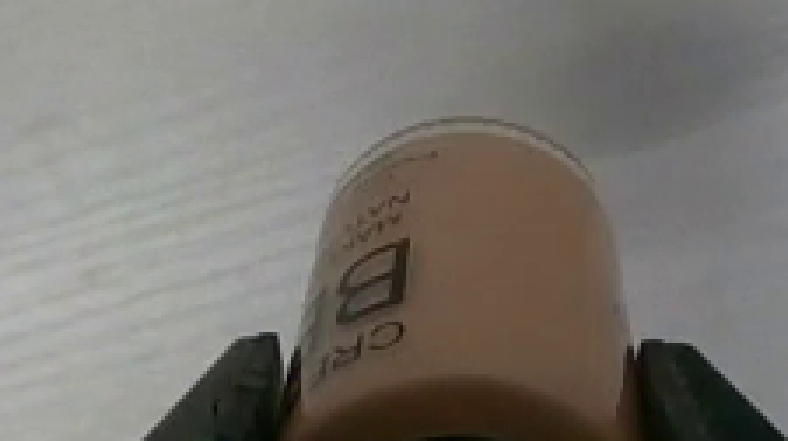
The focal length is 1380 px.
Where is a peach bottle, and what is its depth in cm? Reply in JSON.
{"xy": [453, 274], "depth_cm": 12.7}
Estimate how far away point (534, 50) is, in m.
0.20
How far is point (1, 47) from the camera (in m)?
0.21
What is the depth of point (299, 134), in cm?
20.9
